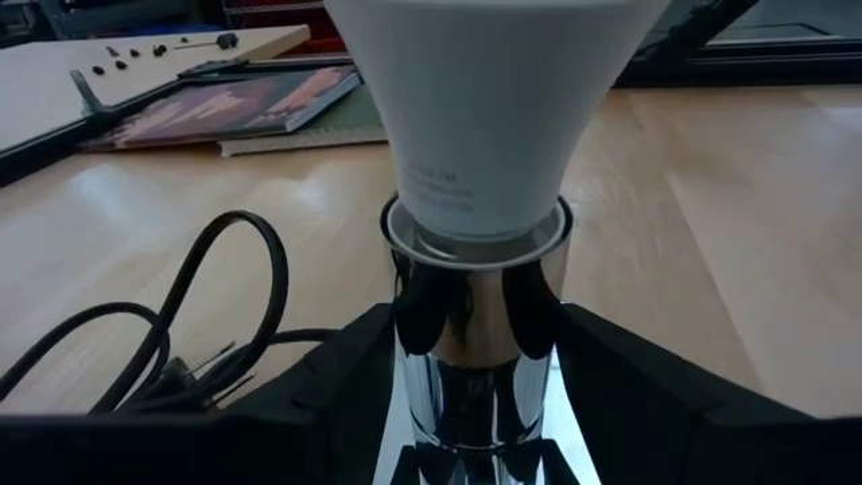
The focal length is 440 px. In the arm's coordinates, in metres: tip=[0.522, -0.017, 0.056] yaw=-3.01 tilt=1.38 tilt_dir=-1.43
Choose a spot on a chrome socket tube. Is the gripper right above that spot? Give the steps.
Chrome socket tube: at (418, 350)
Where the gripper would land: (475, 444)
Error right in the picture ≈ -0.014 m
Error up in the picture ≈ -0.011 m, ignoring height (the point only appears above the landing spot because of the viewpoint)
Picture right, in the arm's axes = (cos(yaw), sin(yaw)) = (cos(-3.01), sin(-3.01)) = (-0.991, -0.131)
Picture up, in the arm's axes = (-sin(yaw), cos(yaw)) = (0.131, -0.991)
Move = error right · picture right + error up · picture up = -0.014 · (-0.991, -0.131) + (-0.011) · (0.131, -0.991) = (0.012, 0.013) m
Goal = tip + move = (0.522, -0.017) + (0.012, 0.013) = (0.534, -0.004) m
Length of the move = √(0.012² + 0.013²) = 0.018 m
Lined up (within 0.02 m)? 0.018 < 0.02, so yes
